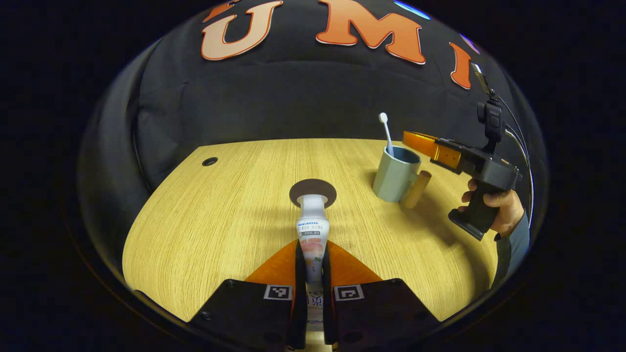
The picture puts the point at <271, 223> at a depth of 30.4 centimeters.
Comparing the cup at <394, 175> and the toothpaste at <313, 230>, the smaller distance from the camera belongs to the toothpaste.
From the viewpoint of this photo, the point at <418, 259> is 21.6 centimeters away.
